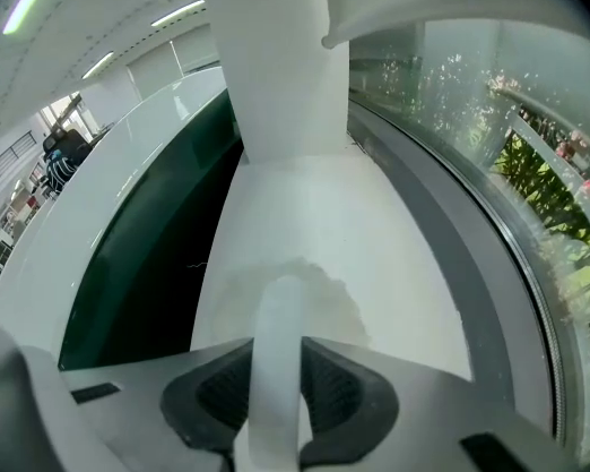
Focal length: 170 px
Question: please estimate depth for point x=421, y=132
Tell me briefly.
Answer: 10.5 inches from the camera.

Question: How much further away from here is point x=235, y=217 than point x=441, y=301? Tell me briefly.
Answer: By about 3.9 inches.

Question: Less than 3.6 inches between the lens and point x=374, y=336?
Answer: No.

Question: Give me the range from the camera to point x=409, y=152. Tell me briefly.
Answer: Looks like 8.7 inches.

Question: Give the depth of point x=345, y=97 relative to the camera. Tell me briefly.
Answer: About 9.5 inches from the camera.

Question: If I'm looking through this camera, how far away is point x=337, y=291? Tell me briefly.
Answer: 5.9 inches from the camera.

